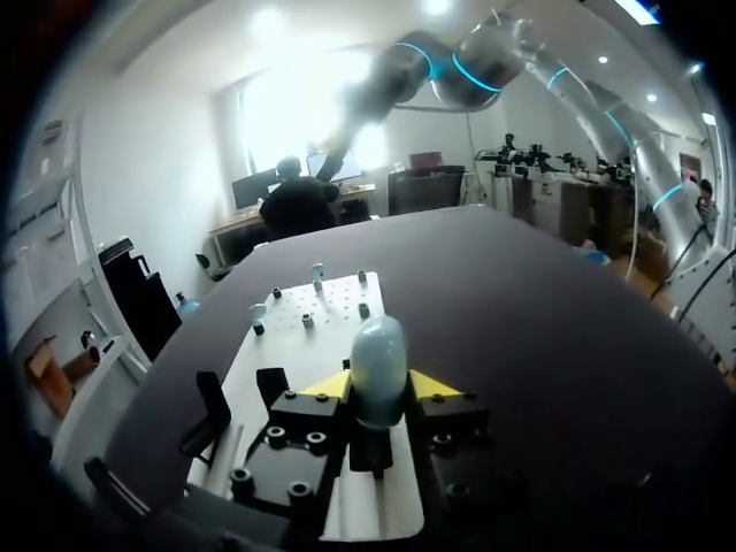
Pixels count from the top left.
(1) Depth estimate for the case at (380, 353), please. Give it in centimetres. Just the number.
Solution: 9.3
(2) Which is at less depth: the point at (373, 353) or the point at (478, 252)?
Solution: point at (373, 353)
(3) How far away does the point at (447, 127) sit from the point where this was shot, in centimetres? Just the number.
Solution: 226.0
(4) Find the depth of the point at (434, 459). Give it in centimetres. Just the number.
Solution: 5.6
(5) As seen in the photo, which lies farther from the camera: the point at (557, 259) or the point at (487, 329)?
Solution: point at (557, 259)
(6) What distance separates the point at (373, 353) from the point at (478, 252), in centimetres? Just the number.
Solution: 31.2
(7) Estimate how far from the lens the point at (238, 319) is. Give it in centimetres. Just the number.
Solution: 29.2
